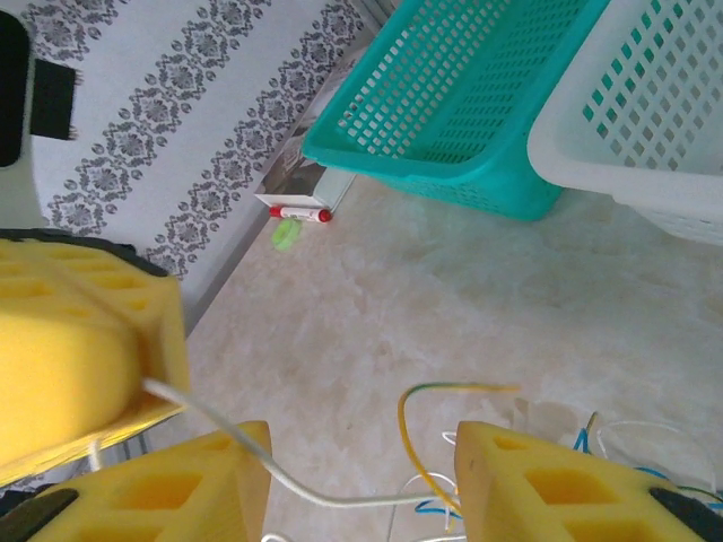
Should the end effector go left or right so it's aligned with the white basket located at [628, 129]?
right
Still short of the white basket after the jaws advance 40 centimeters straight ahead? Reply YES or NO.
NO
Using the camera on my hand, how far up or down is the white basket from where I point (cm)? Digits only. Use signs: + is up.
+3.9
